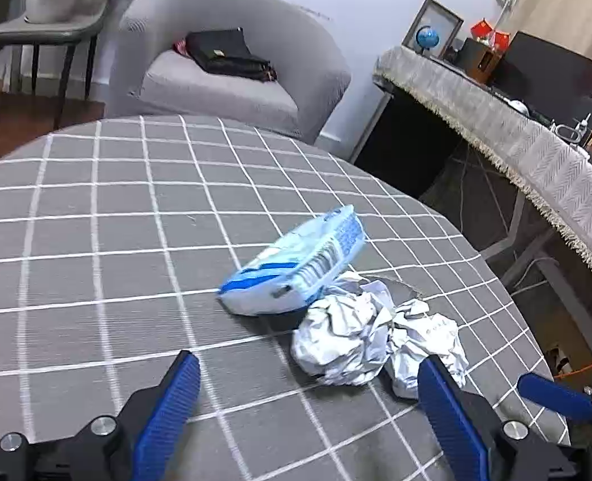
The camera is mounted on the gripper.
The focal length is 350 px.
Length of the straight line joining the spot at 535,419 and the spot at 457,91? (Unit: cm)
115.9 centimeters
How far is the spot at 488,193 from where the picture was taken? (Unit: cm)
134.5 centimeters
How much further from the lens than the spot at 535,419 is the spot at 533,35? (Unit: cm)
95.2 centimeters
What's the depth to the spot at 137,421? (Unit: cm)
7.4 centimeters
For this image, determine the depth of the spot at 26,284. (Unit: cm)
13.2 centimeters
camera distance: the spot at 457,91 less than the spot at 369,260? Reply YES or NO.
NO
